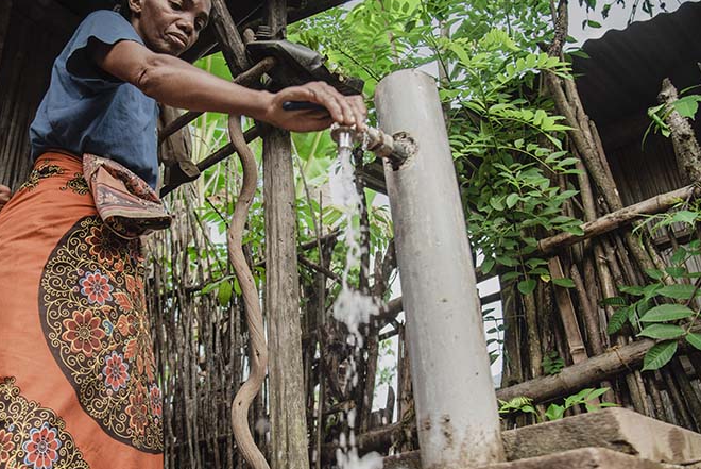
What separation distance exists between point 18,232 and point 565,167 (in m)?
3.05

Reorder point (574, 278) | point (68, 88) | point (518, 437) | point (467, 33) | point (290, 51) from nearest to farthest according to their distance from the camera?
point (518, 437) < point (68, 88) < point (290, 51) < point (574, 278) < point (467, 33)

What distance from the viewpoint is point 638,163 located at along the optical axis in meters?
5.42

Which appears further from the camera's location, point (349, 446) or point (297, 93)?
point (349, 446)

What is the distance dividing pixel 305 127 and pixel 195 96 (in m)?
0.34

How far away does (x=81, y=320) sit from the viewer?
72.9 inches

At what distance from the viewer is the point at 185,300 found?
420cm

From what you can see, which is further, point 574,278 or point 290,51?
point 574,278

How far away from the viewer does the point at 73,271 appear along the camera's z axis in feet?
6.26

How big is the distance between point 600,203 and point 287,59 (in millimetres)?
1913

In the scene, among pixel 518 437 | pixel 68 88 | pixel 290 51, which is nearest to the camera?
pixel 518 437

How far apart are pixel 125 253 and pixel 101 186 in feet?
0.83

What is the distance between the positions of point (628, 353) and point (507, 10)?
2.29m

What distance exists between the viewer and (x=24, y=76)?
3.87m

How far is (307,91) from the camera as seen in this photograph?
1.72 metres

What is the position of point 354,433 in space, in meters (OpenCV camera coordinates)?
(0.02, 1.16, 3.81)

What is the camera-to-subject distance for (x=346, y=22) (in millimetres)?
4686

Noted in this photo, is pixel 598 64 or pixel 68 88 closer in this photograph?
pixel 68 88

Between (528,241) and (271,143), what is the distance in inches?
60.3

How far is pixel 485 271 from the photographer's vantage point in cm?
389

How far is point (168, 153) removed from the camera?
388 centimetres

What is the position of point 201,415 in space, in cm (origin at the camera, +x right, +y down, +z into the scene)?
(-92, 111, 397)

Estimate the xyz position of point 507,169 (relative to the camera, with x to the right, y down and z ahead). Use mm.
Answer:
(899, -374, 3865)
